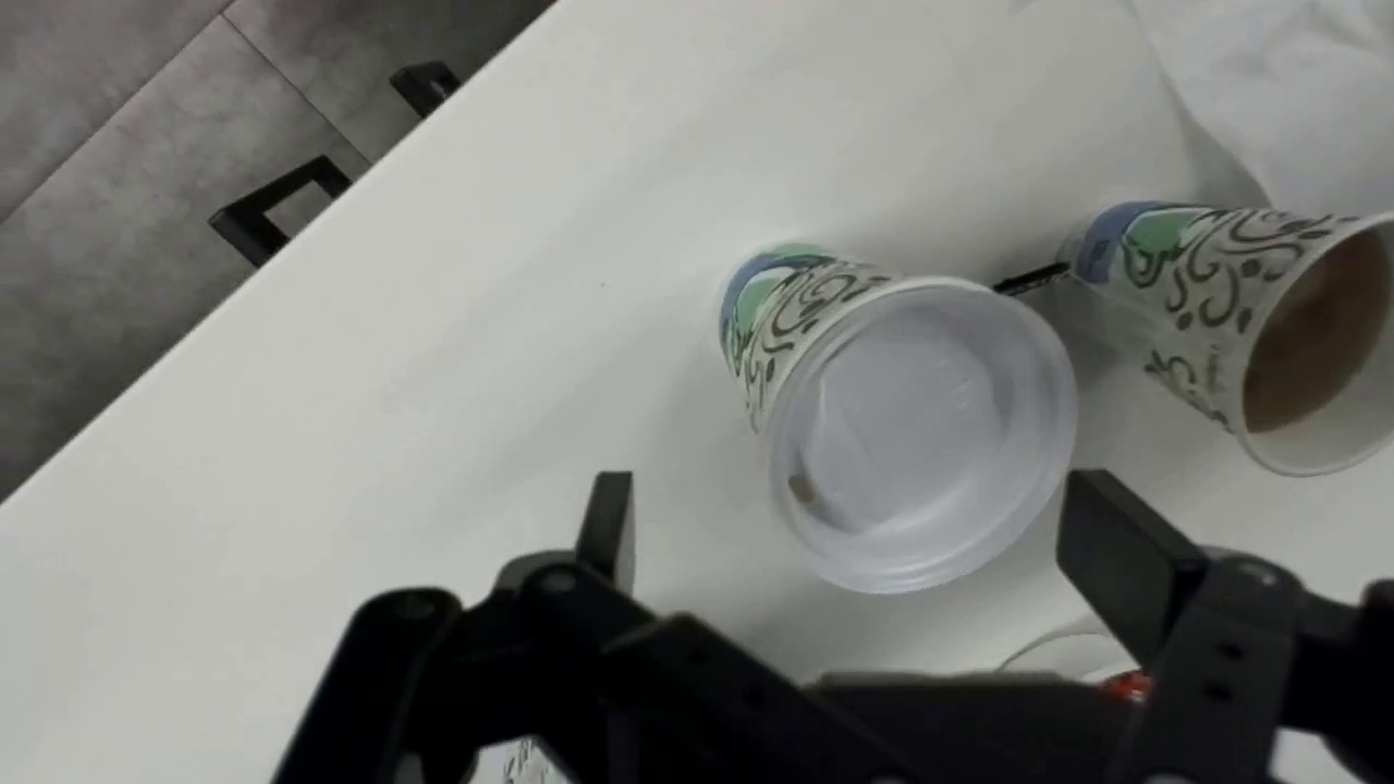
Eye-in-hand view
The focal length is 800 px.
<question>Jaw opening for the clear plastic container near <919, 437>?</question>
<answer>88 millimeters</answer>
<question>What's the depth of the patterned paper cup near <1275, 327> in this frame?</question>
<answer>290 millimeters</answer>
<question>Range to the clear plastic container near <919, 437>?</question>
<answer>229 millimeters</answer>
